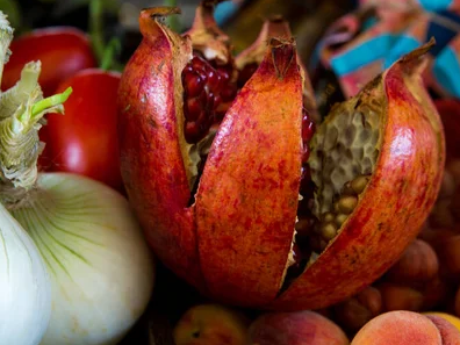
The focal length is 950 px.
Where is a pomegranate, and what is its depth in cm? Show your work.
Pixel: (272, 165)
Edge pixels: (119, 102), (421, 225)
Size in pixels = √((421 - 119)² + (225 - 102)²) = 326 px
True size ≈ 10.7 cm
Distance from the camera = focal length × true size / size in pixels = 950 × 10.7 / 326 = 31.2 cm
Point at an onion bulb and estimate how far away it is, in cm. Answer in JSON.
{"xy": [85, 266], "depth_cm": 32.0}
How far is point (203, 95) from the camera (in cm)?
31.9
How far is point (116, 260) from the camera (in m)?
0.33
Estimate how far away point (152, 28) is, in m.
0.32
